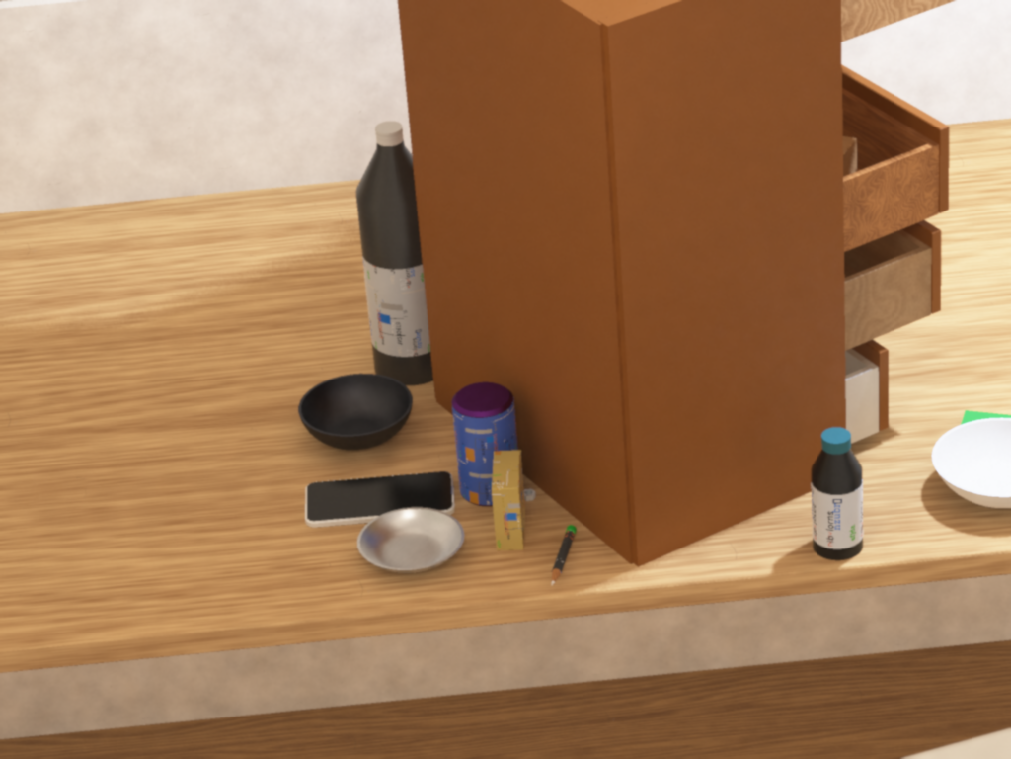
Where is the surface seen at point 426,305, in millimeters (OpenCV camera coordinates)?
(-90, -83, 3564)

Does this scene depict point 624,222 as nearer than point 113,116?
Yes

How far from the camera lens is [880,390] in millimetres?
3409

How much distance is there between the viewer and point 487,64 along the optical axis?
125.39 inches

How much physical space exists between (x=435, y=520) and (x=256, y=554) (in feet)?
0.637

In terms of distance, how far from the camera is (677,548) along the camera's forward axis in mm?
3308

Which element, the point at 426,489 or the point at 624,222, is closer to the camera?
the point at 624,222

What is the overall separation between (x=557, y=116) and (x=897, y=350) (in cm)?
68.7

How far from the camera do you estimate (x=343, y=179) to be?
13.224 ft

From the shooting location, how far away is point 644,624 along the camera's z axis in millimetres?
4443

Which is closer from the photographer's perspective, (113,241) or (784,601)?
(113,241)

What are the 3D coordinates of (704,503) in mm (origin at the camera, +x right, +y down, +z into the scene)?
(208, 129, 3300)

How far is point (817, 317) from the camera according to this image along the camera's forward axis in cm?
327.2

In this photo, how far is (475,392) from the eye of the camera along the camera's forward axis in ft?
11.041

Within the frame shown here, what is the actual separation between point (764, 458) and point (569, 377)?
0.229 m

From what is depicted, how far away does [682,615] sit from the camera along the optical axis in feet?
14.566

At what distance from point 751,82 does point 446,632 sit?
1527mm

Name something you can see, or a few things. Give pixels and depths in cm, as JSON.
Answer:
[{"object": "bowl", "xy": [411, 540], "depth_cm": 335.0}, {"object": "pencil", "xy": [563, 552], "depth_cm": 330.1}]
